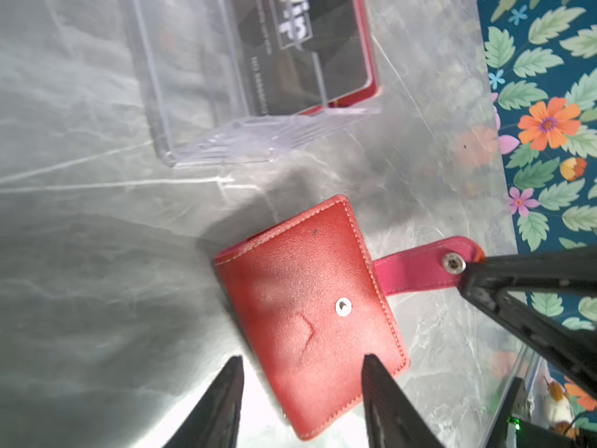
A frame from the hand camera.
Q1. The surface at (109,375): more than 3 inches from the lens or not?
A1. Yep.

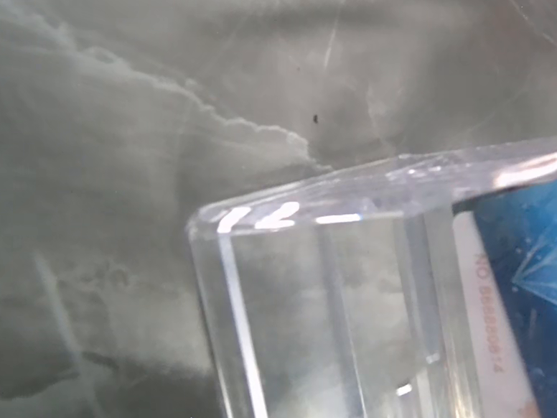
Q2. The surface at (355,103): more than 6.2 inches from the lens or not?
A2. Nope.

